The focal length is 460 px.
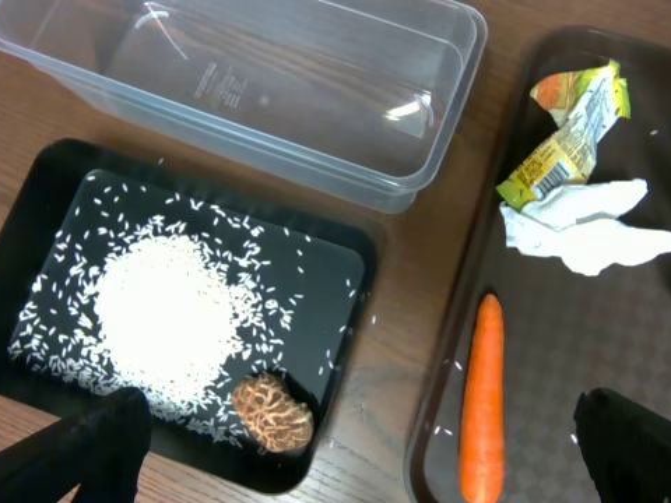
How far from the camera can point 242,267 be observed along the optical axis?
364 millimetres

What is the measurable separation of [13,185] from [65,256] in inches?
3.31

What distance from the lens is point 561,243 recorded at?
1.044 feet

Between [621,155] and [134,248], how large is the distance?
1.317 feet

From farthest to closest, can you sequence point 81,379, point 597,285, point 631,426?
point 81,379, point 597,285, point 631,426

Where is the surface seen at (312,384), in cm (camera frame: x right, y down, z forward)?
(-1.7, 9.9, 34.0)

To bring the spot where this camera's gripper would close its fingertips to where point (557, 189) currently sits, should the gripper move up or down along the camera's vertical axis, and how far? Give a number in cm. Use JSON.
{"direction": "up", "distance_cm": 7.9}

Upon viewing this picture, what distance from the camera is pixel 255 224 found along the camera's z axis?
371 millimetres

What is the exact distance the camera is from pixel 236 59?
0.404 m

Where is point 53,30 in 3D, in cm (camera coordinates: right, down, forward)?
(-21.4, -16.9, 35.9)

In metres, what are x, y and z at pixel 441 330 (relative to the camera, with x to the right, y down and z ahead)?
(0.080, 0.060, 0.341)

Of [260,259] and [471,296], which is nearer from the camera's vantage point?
[471,296]

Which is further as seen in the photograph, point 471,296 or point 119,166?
point 119,166

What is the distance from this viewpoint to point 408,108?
376 mm

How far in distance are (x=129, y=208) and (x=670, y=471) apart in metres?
0.393

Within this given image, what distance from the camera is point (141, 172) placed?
38.6 cm

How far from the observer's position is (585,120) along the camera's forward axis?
1.048 ft

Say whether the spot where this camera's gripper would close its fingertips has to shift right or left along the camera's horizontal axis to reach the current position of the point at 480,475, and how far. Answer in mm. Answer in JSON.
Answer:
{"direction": "right", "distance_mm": 90}

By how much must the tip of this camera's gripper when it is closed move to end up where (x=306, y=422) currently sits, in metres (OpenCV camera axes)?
(-0.025, 0.085, 0.221)

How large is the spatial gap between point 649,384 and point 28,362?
0.472 m

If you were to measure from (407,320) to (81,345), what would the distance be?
0.254 metres

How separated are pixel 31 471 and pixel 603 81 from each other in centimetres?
37.9

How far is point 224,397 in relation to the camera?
1.132 feet

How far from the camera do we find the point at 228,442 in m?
0.338

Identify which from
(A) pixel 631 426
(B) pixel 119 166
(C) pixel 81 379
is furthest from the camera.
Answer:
(B) pixel 119 166

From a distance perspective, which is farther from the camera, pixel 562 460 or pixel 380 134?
pixel 380 134

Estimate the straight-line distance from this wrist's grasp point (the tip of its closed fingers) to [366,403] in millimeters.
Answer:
254
